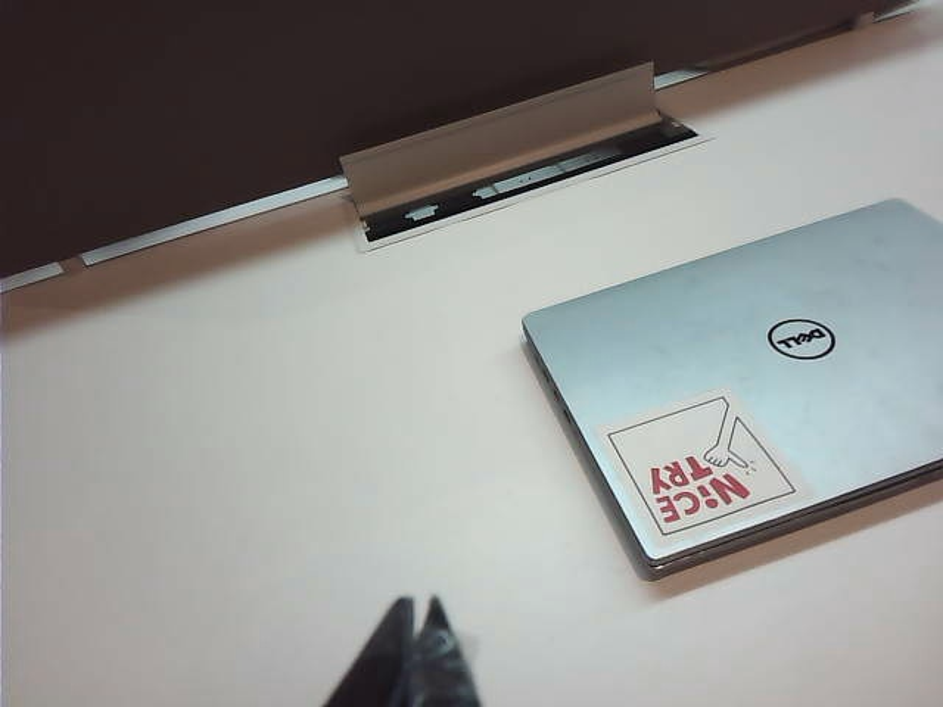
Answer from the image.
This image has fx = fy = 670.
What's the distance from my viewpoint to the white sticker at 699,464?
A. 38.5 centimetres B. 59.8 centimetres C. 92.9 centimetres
A

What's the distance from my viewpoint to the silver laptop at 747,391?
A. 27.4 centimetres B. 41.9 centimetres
B

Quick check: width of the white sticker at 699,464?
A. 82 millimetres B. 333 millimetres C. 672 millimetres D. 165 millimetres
A

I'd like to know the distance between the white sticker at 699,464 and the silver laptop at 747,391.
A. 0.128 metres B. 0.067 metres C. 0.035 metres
B

